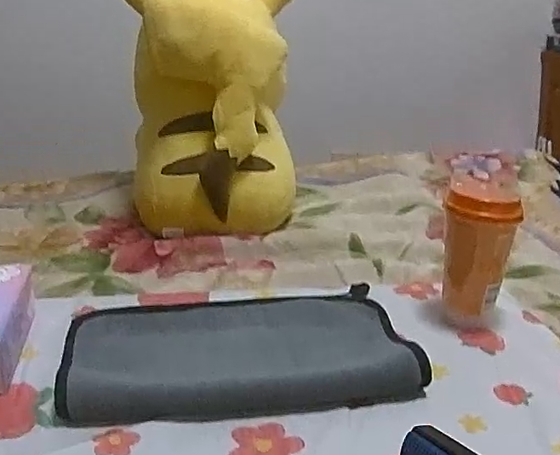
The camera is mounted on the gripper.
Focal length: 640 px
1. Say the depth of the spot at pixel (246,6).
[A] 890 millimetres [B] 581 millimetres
[A] 890 millimetres
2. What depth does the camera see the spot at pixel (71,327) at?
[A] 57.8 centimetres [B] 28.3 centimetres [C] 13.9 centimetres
[A] 57.8 centimetres
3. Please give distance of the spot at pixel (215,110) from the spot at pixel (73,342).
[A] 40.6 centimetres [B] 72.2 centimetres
[A] 40.6 centimetres
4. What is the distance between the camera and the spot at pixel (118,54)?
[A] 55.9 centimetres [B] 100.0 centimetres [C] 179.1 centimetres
[C] 179.1 centimetres
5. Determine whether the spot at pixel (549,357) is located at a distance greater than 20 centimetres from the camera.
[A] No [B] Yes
[B] Yes
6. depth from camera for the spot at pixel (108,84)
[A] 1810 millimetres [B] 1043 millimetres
[A] 1810 millimetres
